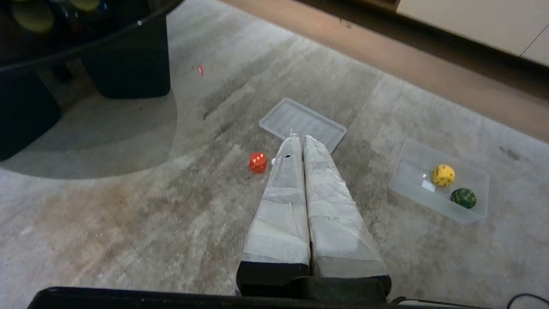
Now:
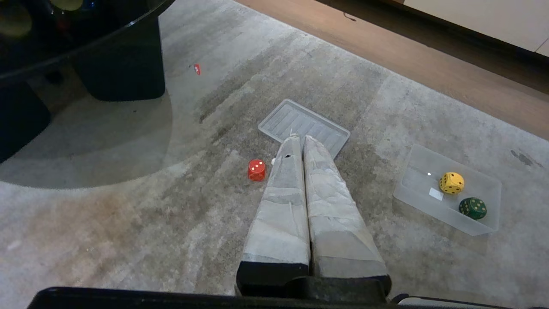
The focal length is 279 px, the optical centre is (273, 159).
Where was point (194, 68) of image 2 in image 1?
[198, 69]
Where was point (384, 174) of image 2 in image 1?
[379, 167]
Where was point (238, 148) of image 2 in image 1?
[239, 142]
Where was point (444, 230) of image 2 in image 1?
[437, 219]
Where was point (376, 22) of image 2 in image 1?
[370, 28]
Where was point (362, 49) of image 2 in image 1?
[357, 53]
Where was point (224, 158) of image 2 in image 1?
[227, 152]
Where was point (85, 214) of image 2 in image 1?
[94, 203]
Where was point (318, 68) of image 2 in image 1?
[315, 70]
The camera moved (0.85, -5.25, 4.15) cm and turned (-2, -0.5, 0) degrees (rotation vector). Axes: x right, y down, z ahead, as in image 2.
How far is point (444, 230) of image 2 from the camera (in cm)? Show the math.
Same point in image 1: (437, 219)
Lens distortion: small
Without the rotation = (437, 219) rotated by (2, 0.5, 0) degrees = (439, 209)
Disparity in y = 209 - 230 = -21 px
Pixels from centre = 209 - 159 = 50 px
Depth = (focal length × move down - pixels from centre × move ahead) / disparity = (279 × (-5.25) - 50 × 4.15) / (-21) = (-1464.75 - 207.5) / (-21) = -1672.25 / (-21) = 79.6 cm
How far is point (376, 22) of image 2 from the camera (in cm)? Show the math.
Same point in image 1: (370, 28)
Lens distortion: small
Without the rotation = (370, 28) rotated by (2, 0.5, 0) degrees = (374, 15)
Disparity in y = 15 - 22 = -7 px, too small to triangulate
Estimated depth ≈ 142.2 cm
